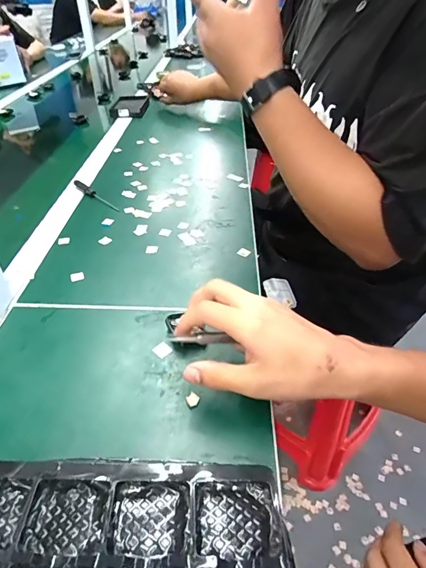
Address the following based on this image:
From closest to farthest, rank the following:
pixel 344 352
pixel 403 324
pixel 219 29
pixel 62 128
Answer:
pixel 344 352 → pixel 219 29 → pixel 403 324 → pixel 62 128

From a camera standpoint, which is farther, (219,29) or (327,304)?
(327,304)

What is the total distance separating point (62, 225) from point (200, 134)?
18.33 inches

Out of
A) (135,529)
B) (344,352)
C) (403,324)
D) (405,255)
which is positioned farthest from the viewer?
(403,324)

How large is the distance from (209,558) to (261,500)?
0.050m

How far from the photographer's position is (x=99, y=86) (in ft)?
6.656

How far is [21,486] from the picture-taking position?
0.850 ft

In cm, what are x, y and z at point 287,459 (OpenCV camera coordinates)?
(19.2, 46.0, 98.3)

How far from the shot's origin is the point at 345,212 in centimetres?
44.3

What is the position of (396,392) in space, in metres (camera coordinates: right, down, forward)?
(0.156, 0.093, 0.327)

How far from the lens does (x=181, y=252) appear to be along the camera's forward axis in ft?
1.726

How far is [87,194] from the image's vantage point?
0.648 m

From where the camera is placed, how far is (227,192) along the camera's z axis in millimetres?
660

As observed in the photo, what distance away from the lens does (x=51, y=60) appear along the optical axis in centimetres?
195.2

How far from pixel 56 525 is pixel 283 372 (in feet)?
0.631

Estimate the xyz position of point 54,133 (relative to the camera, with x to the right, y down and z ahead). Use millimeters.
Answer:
(-758, -717, 1754)

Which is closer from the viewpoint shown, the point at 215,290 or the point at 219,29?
the point at 215,290

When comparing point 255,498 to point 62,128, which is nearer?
point 255,498

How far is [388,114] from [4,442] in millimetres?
483

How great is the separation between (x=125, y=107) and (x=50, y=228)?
1.865 ft

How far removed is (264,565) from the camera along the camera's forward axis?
0.755 ft

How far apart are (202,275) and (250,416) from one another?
0.666 ft

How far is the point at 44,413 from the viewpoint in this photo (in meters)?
0.316
